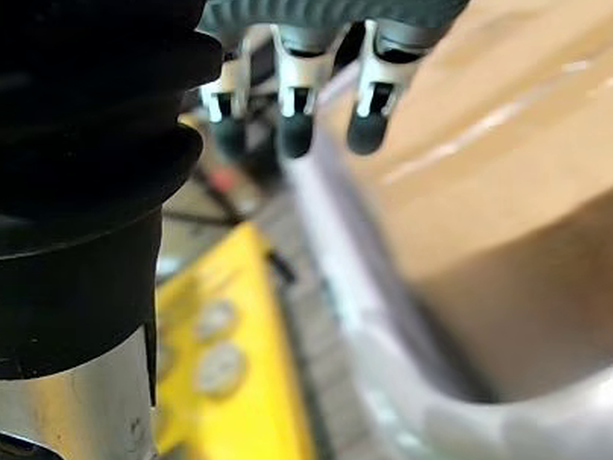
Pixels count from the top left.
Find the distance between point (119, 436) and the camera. Roughly 84 mm.
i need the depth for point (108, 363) About 74 mm from the camera.
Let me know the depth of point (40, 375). Approximately 68 mm.
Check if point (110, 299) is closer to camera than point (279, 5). yes
